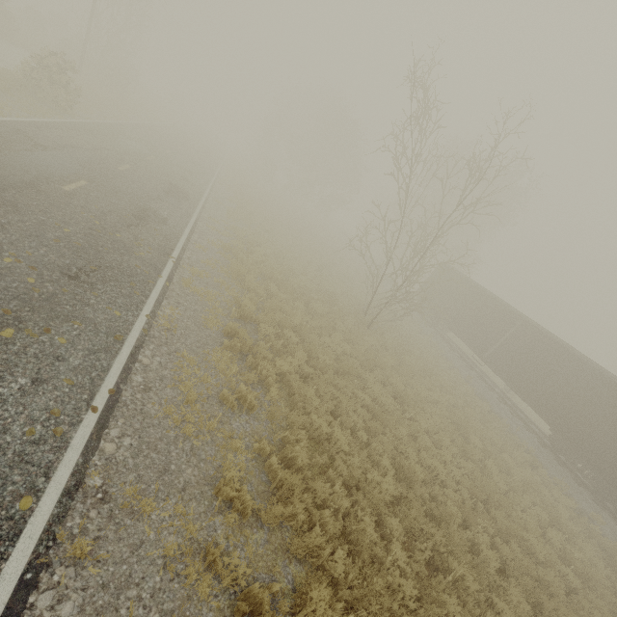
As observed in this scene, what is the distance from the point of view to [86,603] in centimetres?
332

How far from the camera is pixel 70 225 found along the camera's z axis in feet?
27.2

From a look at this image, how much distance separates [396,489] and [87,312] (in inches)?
320

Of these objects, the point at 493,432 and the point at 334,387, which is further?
the point at 493,432

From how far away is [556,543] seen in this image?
9.70 meters

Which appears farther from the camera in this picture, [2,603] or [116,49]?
[116,49]

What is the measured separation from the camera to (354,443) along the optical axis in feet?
26.8

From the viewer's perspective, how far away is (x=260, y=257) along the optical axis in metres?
15.2

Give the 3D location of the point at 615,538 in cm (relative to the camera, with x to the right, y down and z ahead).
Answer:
(1247, 934, 1253)

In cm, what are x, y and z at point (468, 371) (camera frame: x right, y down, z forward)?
(1095, 433, 2117)

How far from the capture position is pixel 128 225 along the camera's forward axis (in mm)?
10266

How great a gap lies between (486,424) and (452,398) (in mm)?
2286

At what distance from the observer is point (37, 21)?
3200cm

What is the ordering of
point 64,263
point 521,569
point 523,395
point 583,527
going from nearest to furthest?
1. point 64,263
2. point 521,569
3. point 583,527
4. point 523,395

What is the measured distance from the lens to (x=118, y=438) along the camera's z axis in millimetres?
4863

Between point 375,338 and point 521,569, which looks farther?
point 375,338

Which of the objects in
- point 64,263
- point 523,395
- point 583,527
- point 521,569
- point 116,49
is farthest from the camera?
point 116,49

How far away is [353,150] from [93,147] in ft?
108

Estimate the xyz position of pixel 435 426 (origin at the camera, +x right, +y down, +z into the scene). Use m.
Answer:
(4.77, 4.44, 11.60)

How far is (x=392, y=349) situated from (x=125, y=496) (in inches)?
557

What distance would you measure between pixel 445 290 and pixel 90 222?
24.2 meters

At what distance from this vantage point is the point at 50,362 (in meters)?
5.00
